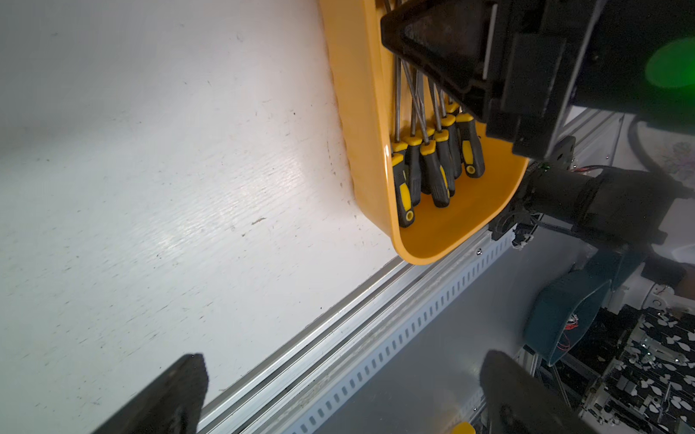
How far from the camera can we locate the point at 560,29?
95 millimetres

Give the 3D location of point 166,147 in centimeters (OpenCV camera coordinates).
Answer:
(-10.0, -3.7, 15.8)

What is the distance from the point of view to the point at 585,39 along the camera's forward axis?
9.2cm

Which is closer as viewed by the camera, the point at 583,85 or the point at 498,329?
the point at 583,85

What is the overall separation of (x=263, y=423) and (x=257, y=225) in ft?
0.642

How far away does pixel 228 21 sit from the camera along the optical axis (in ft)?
0.499

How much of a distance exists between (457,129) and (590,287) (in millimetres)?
571

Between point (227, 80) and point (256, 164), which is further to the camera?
point (256, 164)

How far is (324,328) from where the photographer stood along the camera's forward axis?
28.6 centimetres

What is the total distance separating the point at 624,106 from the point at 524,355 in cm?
78.1

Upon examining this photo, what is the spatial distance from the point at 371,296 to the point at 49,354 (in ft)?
0.793

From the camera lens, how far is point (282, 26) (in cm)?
16.7

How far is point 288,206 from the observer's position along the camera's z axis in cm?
21.4

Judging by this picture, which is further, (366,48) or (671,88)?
(366,48)

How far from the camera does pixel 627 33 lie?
10.3 cm

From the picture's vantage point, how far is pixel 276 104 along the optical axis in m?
0.183

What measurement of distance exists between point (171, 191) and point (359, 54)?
0.424 feet

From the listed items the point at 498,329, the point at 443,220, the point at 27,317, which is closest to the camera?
the point at 27,317

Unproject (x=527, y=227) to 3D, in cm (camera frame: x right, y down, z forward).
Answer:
(27.0, 1.4, 43.7)

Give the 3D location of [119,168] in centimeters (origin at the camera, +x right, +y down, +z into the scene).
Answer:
(-12.0, -2.4, 15.0)

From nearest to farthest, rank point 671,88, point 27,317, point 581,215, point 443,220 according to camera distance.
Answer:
point 671,88 < point 27,317 < point 443,220 < point 581,215

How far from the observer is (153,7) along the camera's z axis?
0.134 meters

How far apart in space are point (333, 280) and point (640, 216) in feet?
1.127
